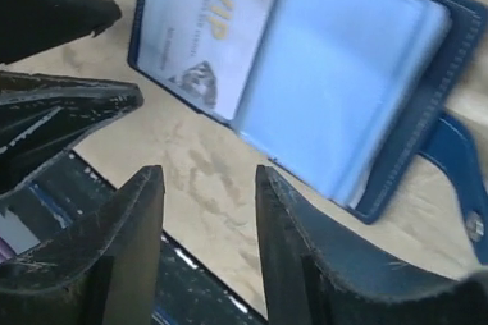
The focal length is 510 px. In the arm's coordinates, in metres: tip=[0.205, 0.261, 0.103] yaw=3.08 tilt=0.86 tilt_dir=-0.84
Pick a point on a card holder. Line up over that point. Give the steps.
Card holder: at (322, 51)
Going straight down, the gripper lands at: (332, 112)
Gap right in the picture ~ -0.007 m
Gap up in the picture ~ 0.025 m
Picture right, in the arm's axes = (cos(yaw), sin(yaw)) = (cos(3.08), sin(3.08)) = (-0.998, 0.062)
Picture up, in the arm's axes = (-sin(yaw), cos(yaw)) = (-0.062, -0.998)
Move = gap right * picture right + gap up * picture up = -0.007 * (-0.998, 0.062) + 0.025 * (-0.062, -0.998) = (0.005, -0.025) m
New position = tip + move = (0.205, 0.261) + (0.005, -0.025) = (0.210, 0.236) m
Length of the move = sqrt(0.005**2 + (-0.025)**2) = 0.025 m
Lined up already (within 0.02 m)? 0.025 >= 0.02, so no
